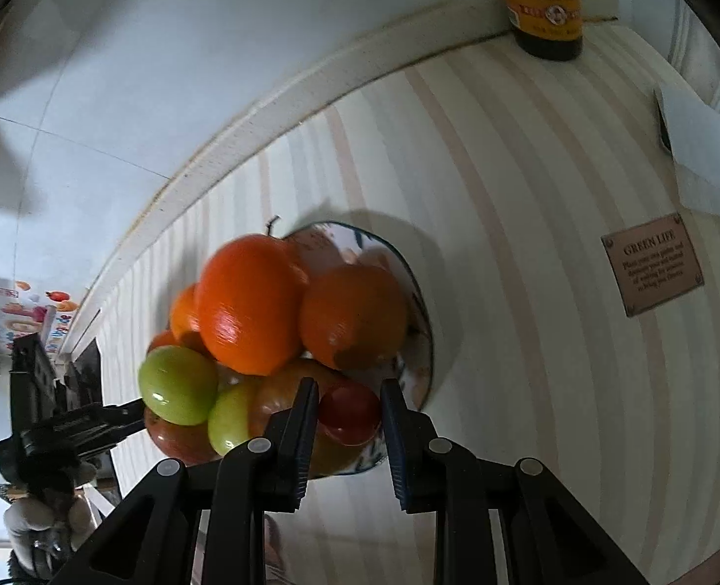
Where along the depth axis is the surface at (601, 346), counting from the camera? Report lengths in cm. Answer in a sentence. -> Seen from the camera, the surface at (601, 346) lies at a depth of 12.8 cm.
what depth is the small red fruit at pixel (350, 413) at
Report lengths in cm. Answer in a sentence. -> The range from the camera to the small red fruit at pixel (350, 413) is 10.6 cm.
Is the patterned plate at pixel (422, 348) at less than 30 cm from the camera? (Y/N) -> Y
Which object has the greater depth, the surface at (496, 358) or the surface at (150, 92)? Answer in a sentence. -> Between the surface at (496, 358) and the surface at (150, 92), the greater distance from the camera belongs to the surface at (150, 92).
